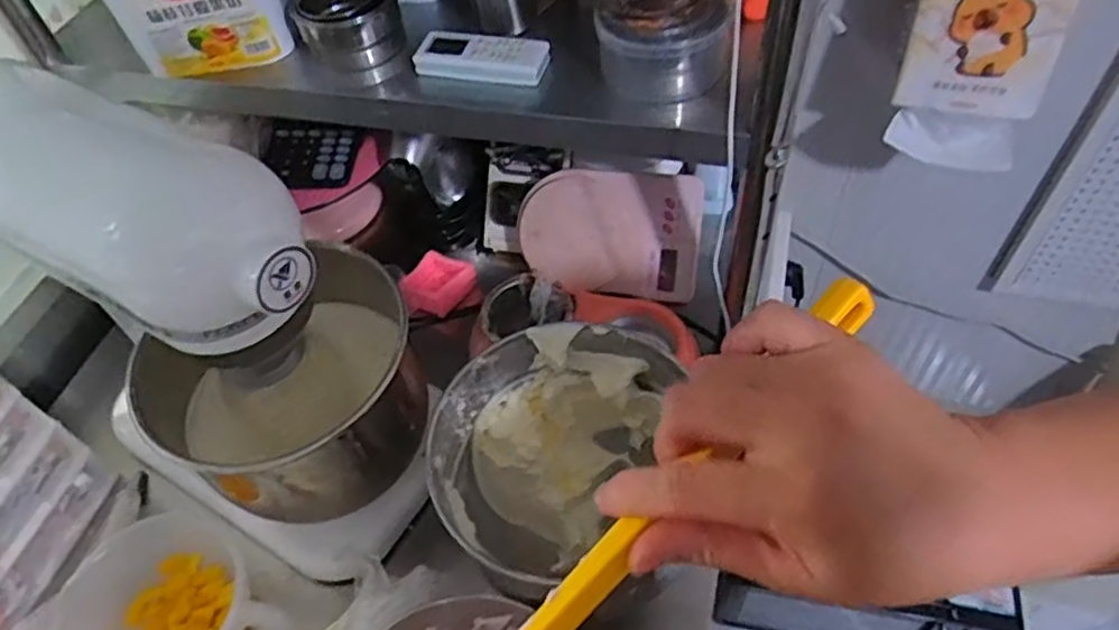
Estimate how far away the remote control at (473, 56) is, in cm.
68.9
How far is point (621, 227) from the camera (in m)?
0.849
